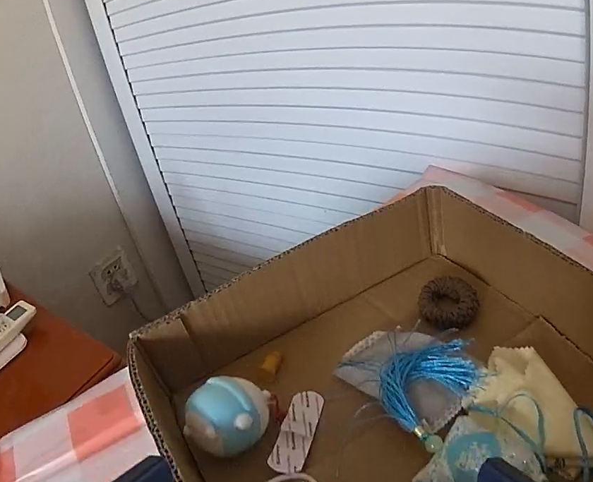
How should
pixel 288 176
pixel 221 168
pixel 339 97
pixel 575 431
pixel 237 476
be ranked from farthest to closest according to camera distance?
1. pixel 221 168
2. pixel 288 176
3. pixel 339 97
4. pixel 237 476
5. pixel 575 431

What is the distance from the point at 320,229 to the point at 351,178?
115 millimetres

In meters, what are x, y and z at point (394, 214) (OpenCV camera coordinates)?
(0.072, -0.021, 0.389)

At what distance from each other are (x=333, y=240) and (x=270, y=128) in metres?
0.373

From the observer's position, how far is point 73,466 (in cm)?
33.0

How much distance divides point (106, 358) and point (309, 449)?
1.004 ft

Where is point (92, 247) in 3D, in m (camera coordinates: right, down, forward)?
(-0.383, 0.001, 0.941)

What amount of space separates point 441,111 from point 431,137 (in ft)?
0.121

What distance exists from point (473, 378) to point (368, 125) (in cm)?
38.7

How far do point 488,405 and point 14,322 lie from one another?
0.538 metres

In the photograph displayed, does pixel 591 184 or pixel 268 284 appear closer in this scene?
pixel 268 284

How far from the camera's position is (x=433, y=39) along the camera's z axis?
1.610 ft

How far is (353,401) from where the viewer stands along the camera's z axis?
1.038 feet

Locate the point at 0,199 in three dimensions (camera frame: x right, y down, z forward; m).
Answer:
(-0.491, -0.089, 0.782)

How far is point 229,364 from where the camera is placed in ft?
1.203

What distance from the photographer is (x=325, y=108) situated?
629 mm

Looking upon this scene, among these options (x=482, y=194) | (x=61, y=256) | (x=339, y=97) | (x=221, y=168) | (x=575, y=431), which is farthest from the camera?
(x=61, y=256)

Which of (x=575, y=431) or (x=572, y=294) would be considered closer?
(x=575, y=431)

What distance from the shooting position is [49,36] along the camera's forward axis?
0.779 meters

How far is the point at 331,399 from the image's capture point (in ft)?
1.056

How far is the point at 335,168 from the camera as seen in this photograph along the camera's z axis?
2.209 feet

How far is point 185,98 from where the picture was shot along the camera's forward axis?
2.562 ft

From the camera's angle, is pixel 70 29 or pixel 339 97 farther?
pixel 70 29
